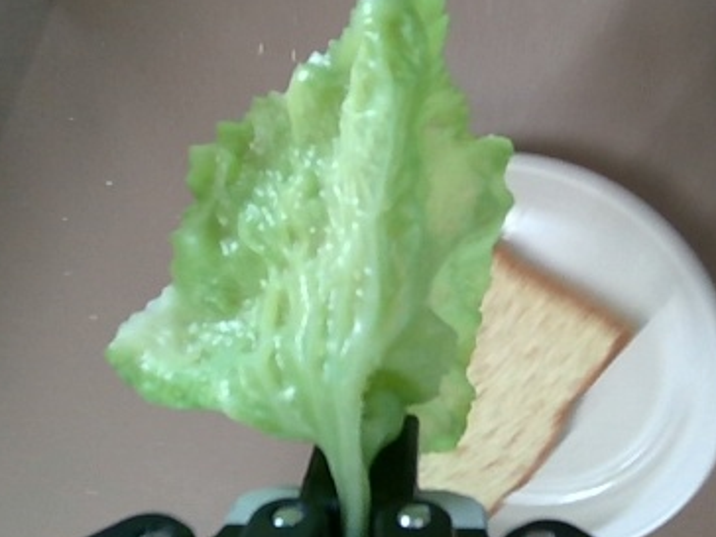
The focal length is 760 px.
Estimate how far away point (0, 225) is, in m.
0.487
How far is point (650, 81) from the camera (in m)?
0.330
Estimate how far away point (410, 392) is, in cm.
13.6
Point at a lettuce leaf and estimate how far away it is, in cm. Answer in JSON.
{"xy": [315, 317], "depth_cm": 12.9}
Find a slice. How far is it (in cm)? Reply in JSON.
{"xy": [547, 339], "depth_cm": 34.0}
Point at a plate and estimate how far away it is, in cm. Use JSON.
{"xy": [640, 447], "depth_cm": 34.9}
